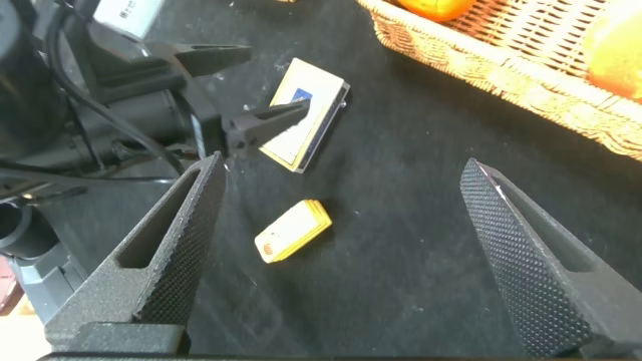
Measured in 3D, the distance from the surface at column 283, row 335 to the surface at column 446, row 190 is 0.207 m.
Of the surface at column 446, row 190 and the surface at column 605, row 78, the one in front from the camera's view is the surface at column 605, row 78.
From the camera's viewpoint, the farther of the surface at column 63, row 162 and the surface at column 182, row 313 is the surface at column 63, row 162.
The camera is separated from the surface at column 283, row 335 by 0.318 m.
